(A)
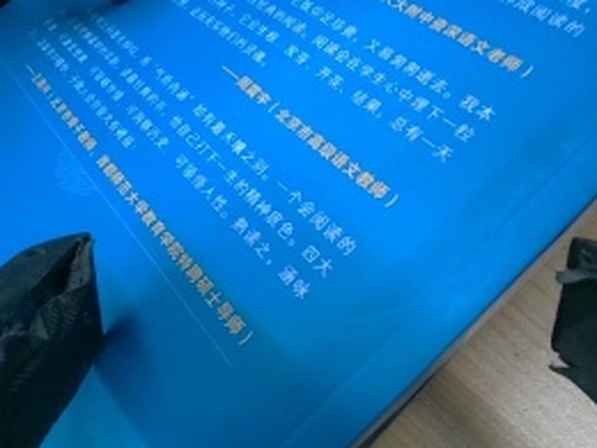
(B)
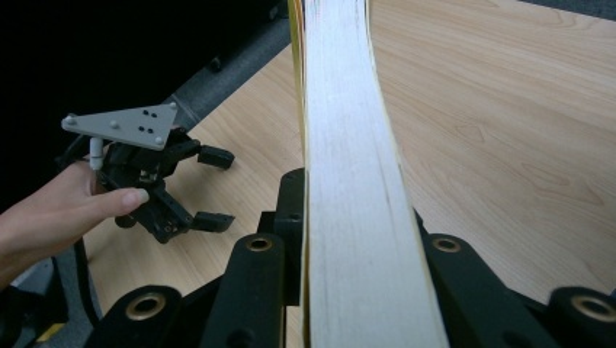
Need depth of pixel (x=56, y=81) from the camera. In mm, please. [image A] 138
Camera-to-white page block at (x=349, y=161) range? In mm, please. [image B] 79
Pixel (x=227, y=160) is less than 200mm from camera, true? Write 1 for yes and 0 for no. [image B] 0
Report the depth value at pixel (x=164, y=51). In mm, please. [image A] 136
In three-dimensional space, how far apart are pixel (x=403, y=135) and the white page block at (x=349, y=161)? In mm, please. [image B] 274
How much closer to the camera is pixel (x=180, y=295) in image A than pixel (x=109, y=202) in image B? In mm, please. 195
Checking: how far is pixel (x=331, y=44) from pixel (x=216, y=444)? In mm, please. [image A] 93
